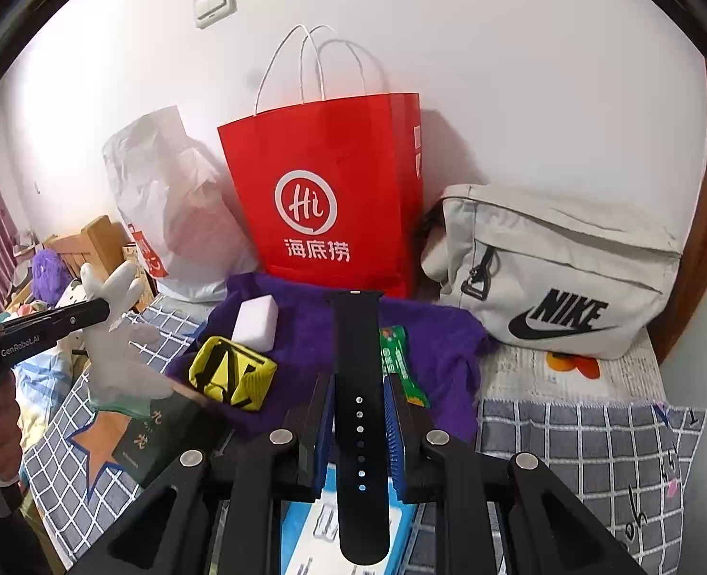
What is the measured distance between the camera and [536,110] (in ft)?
0.884

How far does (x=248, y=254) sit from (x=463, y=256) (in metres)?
0.324

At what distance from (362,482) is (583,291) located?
11.61 inches

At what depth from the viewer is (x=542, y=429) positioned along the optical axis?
23.0 cm

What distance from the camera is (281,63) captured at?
335 millimetres

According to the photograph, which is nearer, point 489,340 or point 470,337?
point 470,337

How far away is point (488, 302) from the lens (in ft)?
0.998

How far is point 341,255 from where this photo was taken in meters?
0.365

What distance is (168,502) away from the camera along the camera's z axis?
4.5cm

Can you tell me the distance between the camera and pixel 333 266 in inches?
15.00

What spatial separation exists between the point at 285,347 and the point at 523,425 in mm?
295

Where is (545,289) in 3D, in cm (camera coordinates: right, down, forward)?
(20.2, -0.1, 26.3)

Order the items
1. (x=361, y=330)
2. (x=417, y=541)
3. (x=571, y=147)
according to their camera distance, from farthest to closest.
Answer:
1. (x=571, y=147)
2. (x=417, y=541)
3. (x=361, y=330)

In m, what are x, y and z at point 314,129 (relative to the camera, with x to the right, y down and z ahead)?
(-0.041, -0.167, 0.276)

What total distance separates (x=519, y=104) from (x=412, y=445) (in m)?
0.395

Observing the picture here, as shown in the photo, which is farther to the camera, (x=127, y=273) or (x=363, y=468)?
(x=127, y=273)

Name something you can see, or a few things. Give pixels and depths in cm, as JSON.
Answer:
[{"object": "red paper bag", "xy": [325, 196], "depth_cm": 32.0}, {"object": "black watch strap", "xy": [359, 411], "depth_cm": 10.6}]

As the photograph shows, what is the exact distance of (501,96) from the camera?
27.8 centimetres
